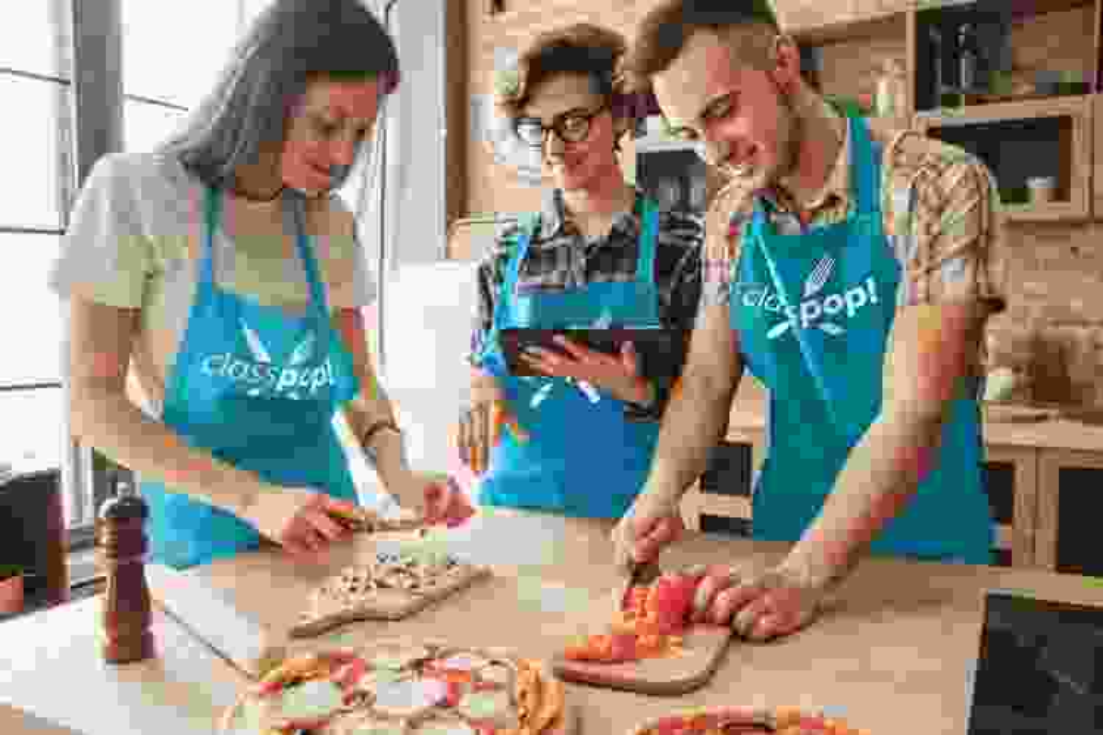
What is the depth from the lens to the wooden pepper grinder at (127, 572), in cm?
112.6
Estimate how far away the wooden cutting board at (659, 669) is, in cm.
104.9
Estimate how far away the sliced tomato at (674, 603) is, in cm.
118.1
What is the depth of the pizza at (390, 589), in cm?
132.8
